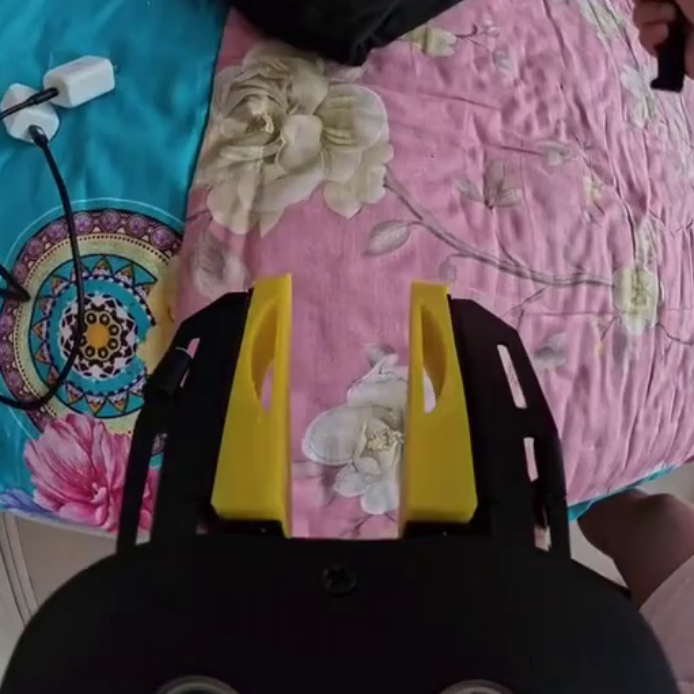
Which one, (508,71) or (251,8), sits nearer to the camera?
(251,8)

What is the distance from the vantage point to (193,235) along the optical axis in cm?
30.2

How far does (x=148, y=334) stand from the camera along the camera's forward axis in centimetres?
30.5

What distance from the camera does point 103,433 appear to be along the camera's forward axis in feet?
0.99

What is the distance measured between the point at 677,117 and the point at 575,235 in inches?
18.28

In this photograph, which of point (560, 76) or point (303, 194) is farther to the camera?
point (560, 76)

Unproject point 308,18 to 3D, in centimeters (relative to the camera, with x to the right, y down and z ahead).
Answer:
(-4.1, -32.8, 29.0)

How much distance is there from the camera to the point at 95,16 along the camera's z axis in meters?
0.27

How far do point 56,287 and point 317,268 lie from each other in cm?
24.1

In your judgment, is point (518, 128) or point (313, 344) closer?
point (313, 344)

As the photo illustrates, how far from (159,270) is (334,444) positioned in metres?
0.22

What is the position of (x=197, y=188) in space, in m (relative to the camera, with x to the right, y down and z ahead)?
(-0.135, -0.137, 0.304)

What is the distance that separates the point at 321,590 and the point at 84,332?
331mm

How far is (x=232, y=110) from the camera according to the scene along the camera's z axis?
1.029 feet

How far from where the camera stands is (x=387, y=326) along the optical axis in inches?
13.00

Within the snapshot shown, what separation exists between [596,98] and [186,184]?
56.1 centimetres

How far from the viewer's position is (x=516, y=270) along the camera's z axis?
363 mm

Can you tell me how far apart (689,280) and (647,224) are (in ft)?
0.46

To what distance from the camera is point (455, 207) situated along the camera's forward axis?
352mm

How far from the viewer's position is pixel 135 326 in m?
0.30

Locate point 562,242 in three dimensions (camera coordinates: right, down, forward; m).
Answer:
(0.245, -0.110, 0.378)
